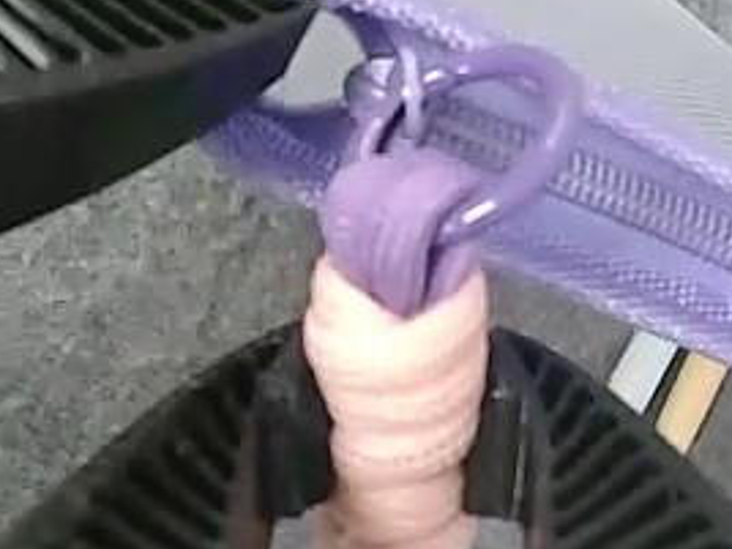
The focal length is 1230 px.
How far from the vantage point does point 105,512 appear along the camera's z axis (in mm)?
102

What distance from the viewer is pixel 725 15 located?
34.1cm

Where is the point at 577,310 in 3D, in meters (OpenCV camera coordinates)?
(0.057, 0.010, 0.329)

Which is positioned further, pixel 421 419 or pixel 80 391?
pixel 80 391

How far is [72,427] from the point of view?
1.029ft

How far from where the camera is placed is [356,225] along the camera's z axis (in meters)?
0.11

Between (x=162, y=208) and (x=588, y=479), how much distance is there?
228mm

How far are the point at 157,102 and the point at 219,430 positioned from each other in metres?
0.03

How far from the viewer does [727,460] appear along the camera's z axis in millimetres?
329

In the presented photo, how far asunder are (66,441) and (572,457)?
0.22 meters

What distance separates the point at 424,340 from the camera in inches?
4.35

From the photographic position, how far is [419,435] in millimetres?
116

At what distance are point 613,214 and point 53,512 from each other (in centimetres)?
7.2

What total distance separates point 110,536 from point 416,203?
0.04m

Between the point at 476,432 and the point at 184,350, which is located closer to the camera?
the point at 476,432

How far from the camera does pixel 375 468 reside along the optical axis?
11.8 cm

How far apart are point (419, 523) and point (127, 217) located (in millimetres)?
210

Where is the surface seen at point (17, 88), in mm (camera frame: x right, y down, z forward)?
(-27, -15, 98)

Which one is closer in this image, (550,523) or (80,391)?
(550,523)

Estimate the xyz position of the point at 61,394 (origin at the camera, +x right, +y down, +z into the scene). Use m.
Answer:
(-0.074, 0.029, 0.314)

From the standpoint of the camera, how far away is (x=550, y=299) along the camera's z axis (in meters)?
0.33
